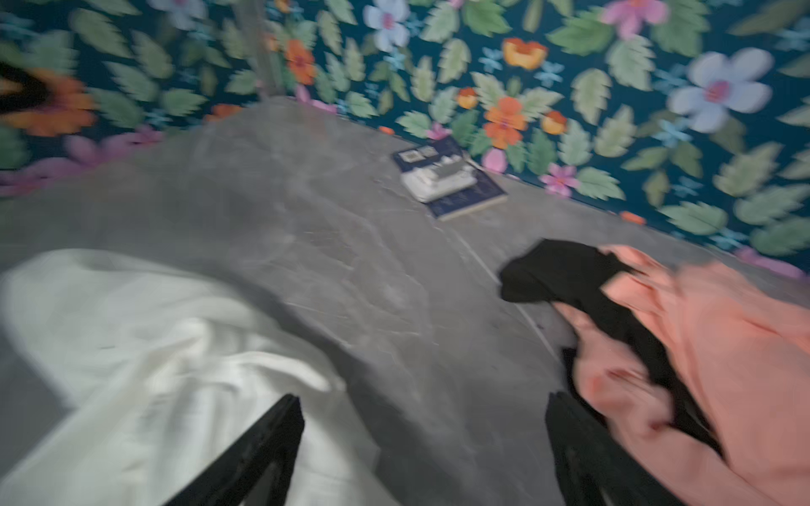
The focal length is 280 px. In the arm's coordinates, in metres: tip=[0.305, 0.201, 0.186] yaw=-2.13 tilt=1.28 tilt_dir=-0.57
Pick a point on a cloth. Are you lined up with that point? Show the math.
Cloth: pixel (167, 364)
Where the gripper would land if lowered straight down: (410, 493)
Offset right in the image ~ -0.171 m
Offset up in the image ~ 0.057 m
Image right, in the arm's axes = (cos(yaw), sin(yaw)) = (cos(-2.13), sin(-2.13)) = (-0.531, -0.848)
Image up, in the arm's axes = (-sin(yaw), cos(yaw)) = (0.848, -0.531)
Move = offset right * image right + offset up * image up = -0.171 * (-0.531, -0.848) + 0.057 * (0.848, -0.531) = (0.139, 0.115) m
Goal = tip + move = (0.305, 0.201) + (0.139, 0.115) = (0.444, 0.316) m
Length of the move = sqrt(0.139**2 + 0.115**2) = 0.180 m
Lined up (within 0.02 m)? 0.180 >= 0.02, so no
